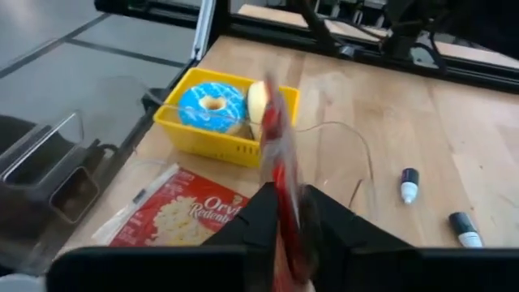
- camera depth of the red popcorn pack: 23.1 cm
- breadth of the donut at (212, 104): 7.8 cm
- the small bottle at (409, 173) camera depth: 32.0 cm
